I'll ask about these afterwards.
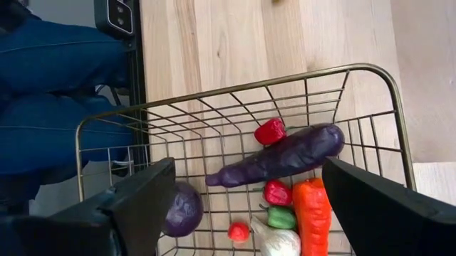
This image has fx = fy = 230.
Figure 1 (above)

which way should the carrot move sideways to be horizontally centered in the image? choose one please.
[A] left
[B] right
A
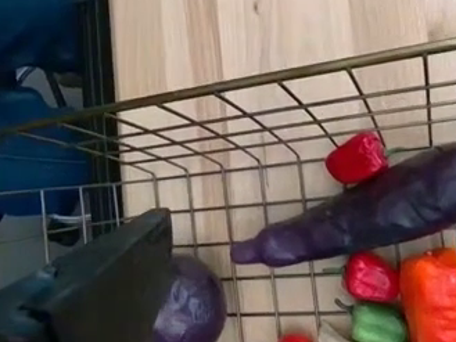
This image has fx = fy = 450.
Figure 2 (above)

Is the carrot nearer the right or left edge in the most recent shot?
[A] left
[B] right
B
